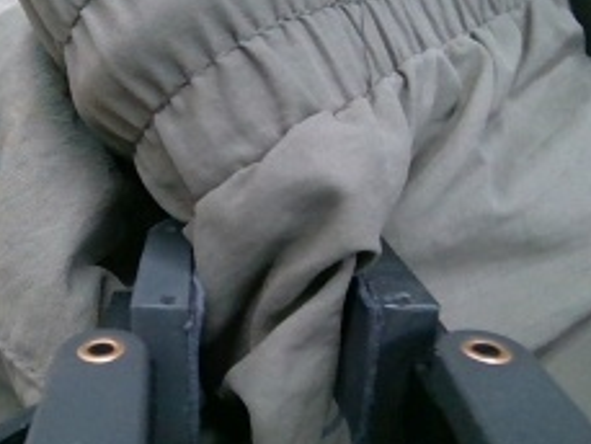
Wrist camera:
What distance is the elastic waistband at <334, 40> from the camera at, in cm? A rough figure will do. 10 centimeters
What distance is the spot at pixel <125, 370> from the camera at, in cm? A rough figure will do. 7 centimeters
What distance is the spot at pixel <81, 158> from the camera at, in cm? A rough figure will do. 10 centimeters
